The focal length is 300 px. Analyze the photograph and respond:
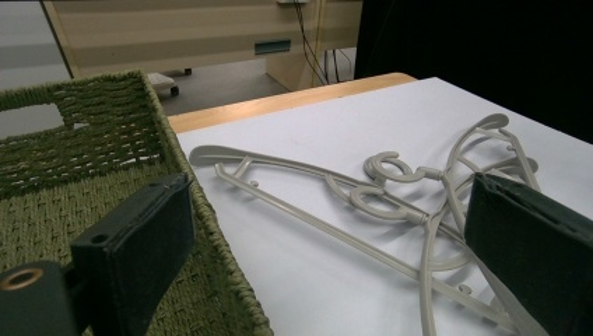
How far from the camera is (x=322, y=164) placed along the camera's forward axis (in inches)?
16.17

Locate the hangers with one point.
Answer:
[392,203]

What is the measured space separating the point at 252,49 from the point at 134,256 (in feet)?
5.197

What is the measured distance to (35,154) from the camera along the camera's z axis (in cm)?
31.1

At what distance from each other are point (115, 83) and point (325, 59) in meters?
1.631

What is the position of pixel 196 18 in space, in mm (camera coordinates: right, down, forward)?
(-433, -643, 1302)

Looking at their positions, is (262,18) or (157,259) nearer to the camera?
(157,259)

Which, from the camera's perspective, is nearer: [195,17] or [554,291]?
[554,291]

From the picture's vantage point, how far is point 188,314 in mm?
233

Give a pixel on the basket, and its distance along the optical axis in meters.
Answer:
(105,140), 0.338 meters

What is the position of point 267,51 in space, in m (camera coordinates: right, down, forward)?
(-0.150, -0.601, 1.558)

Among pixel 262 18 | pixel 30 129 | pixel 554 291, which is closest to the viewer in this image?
pixel 554 291

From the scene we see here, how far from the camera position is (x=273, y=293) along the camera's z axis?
10.25 inches

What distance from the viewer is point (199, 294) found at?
0.245 metres

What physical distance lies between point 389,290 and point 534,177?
0.868ft

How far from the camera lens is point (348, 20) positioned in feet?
5.493

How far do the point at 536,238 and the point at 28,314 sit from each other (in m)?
0.101

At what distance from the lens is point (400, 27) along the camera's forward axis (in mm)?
1400

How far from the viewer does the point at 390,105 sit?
570mm
